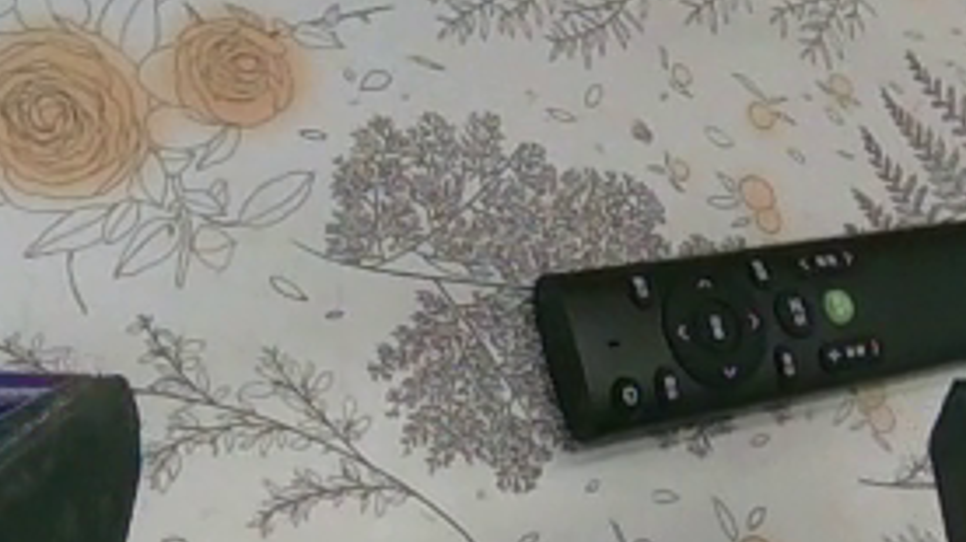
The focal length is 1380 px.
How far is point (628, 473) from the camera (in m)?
0.317
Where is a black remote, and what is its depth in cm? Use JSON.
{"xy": [659, 344], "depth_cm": 31.6}
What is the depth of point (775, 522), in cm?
33.3
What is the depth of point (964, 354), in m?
0.366
